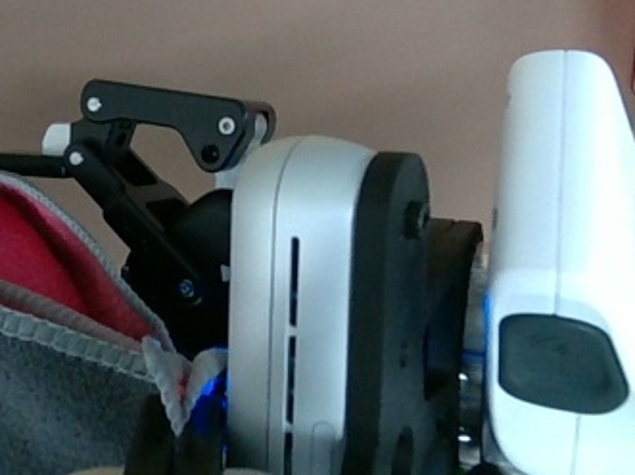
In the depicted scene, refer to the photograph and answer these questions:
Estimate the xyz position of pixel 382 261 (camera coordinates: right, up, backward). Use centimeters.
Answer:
(1.2, -0.4, -14.6)

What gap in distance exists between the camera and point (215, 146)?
230mm

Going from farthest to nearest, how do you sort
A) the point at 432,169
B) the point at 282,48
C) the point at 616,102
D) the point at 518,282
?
the point at 432,169 → the point at 282,48 → the point at 616,102 → the point at 518,282

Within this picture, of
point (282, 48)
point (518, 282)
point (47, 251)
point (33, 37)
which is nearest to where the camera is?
point (518, 282)

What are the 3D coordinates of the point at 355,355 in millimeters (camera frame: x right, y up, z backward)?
(7, -22, -149)

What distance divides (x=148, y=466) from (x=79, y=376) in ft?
0.177

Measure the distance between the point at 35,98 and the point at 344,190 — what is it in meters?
0.309

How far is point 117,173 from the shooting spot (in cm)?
23.0

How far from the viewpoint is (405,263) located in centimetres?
15.6

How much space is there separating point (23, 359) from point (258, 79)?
340 mm

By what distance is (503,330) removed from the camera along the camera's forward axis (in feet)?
0.494

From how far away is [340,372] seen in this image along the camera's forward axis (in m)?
0.150

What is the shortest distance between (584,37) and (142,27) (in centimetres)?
44.2

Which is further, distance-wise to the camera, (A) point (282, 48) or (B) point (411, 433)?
(A) point (282, 48)

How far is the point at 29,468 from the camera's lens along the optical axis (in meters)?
0.182

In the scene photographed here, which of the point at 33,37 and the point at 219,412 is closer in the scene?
the point at 219,412

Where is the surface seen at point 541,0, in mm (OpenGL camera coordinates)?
(190, 202, -640)

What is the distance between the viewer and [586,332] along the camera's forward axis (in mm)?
143

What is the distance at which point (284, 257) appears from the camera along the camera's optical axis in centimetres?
15.0

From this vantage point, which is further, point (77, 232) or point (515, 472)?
point (77, 232)

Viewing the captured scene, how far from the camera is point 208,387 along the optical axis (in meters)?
0.159

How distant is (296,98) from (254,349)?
14.96 inches
